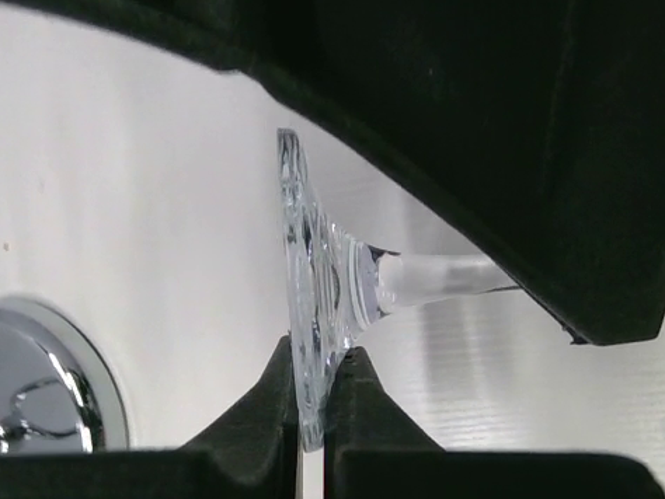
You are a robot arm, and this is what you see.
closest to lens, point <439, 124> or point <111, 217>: point <439, 124>
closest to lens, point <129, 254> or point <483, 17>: point <483, 17>
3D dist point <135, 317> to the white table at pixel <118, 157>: 0.08 m
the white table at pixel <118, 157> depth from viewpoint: 0.29 m
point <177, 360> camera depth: 0.28 m
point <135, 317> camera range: 0.29 m
